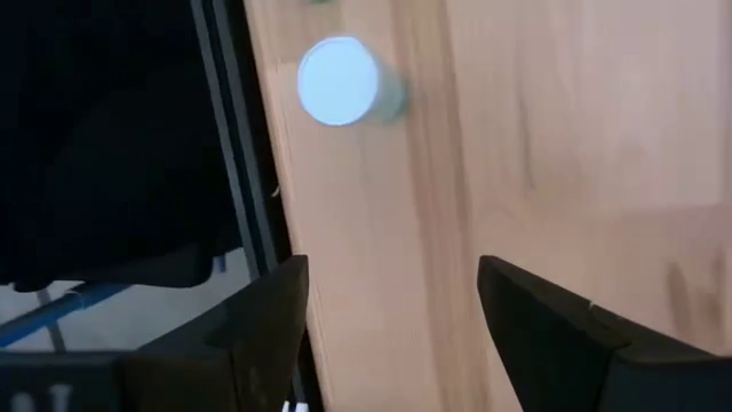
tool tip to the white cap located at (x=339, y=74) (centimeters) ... 6.0
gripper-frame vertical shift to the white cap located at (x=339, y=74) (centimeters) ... 5.4 up
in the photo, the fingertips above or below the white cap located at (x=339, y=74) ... below
